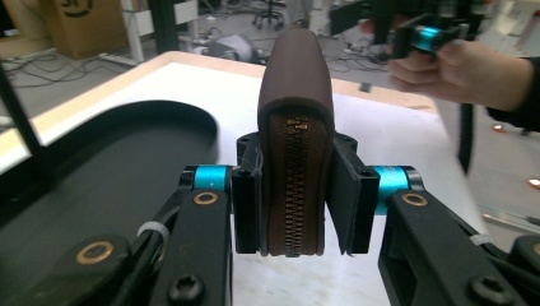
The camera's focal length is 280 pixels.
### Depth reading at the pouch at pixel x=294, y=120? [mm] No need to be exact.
80

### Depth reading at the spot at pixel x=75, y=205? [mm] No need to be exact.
251

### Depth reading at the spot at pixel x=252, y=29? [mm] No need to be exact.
3155

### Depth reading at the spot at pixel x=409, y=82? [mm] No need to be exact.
306

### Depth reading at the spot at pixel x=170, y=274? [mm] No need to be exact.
48

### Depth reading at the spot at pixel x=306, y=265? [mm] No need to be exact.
224

